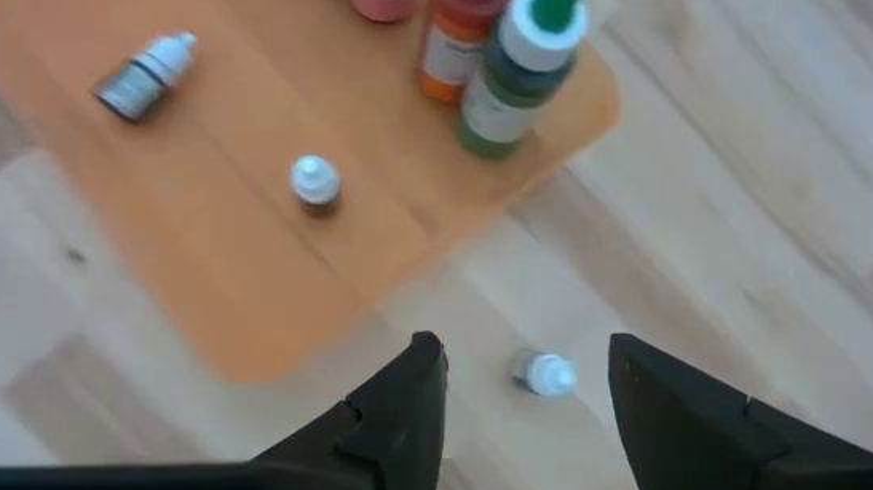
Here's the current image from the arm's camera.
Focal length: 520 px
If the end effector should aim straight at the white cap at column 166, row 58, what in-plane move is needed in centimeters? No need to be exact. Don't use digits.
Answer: left: fifteen centimetres, up: six centimetres
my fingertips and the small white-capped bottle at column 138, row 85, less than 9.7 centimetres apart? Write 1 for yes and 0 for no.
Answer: 0
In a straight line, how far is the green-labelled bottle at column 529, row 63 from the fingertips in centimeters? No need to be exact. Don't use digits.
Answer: twelve centimetres
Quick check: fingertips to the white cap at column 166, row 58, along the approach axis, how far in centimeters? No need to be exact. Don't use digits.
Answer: fifteen centimetres
